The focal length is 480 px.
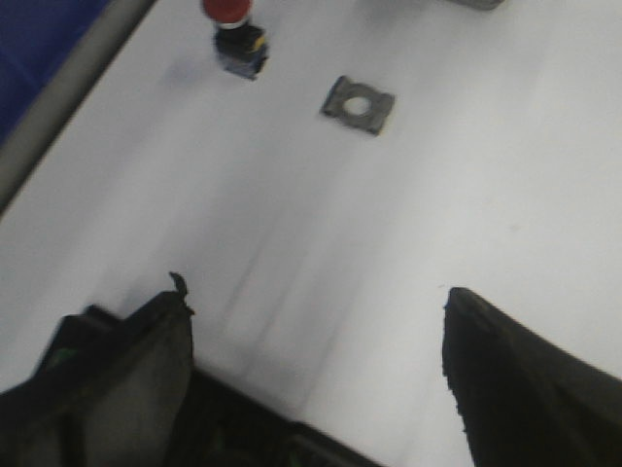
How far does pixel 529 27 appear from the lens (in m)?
0.432

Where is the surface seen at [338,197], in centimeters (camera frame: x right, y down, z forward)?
(2.2, -1.1, 38.5)

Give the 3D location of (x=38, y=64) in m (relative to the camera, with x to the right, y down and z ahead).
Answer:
(-0.223, -0.120, 0.392)

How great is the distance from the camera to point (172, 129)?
42.0cm

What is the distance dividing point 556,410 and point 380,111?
34.6 centimetres

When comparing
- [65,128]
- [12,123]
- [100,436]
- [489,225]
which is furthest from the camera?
[65,128]

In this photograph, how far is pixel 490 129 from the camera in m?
0.396

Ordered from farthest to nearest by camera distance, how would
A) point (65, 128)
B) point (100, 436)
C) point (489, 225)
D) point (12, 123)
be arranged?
point (65, 128), point (12, 123), point (489, 225), point (100, 436)

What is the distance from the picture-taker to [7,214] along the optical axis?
402 mm

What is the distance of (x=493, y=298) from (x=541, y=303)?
0.033m

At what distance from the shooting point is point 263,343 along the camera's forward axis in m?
0.348

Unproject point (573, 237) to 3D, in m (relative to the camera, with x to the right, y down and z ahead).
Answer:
(0.195, 0.019, 0.358)

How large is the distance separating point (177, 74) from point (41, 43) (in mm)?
109

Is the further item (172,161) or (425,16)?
(425,16)

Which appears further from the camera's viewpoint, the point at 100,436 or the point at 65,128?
the point at 65,128

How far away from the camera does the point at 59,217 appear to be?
0.398 m

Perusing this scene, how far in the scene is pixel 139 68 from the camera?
44.7 centimetres

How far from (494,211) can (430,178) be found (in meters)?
0.055

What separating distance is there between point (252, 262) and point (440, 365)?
0.514 ft

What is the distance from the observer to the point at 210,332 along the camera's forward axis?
0.355m

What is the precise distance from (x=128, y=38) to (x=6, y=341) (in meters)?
0.287

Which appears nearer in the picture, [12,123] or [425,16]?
[12,123]

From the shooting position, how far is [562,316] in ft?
1.109
